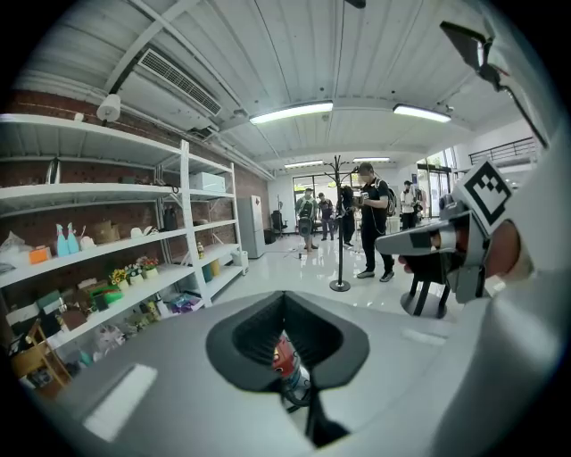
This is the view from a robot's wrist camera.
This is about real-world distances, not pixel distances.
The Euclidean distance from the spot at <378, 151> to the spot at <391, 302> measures 3.88 metres.
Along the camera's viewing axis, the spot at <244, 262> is 2.26 metres out.
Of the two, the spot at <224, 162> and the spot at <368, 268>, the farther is the spot at <224, 162>.
